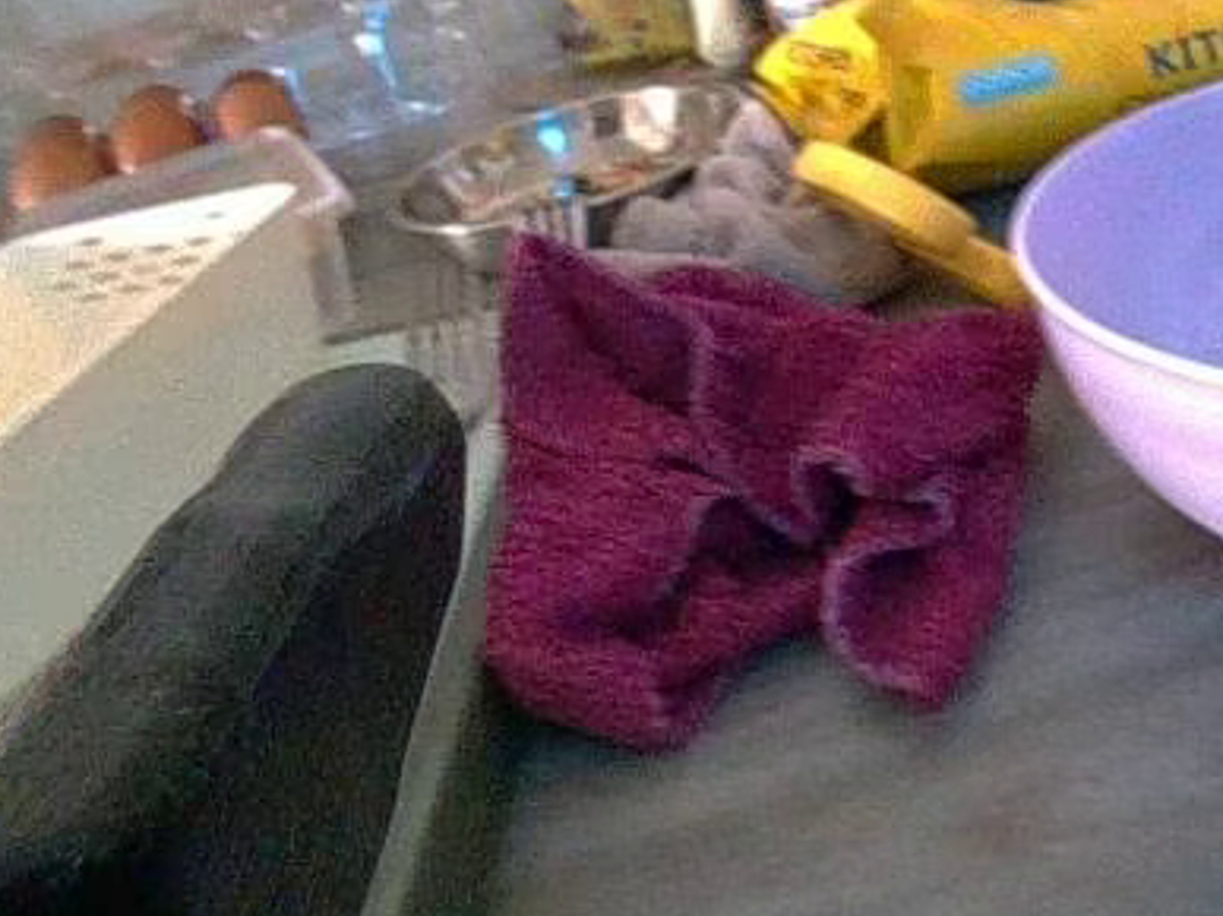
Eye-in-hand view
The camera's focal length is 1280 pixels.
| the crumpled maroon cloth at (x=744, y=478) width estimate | 10.0 centimeters |
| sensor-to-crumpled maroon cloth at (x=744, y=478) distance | 24.1 centimeters |
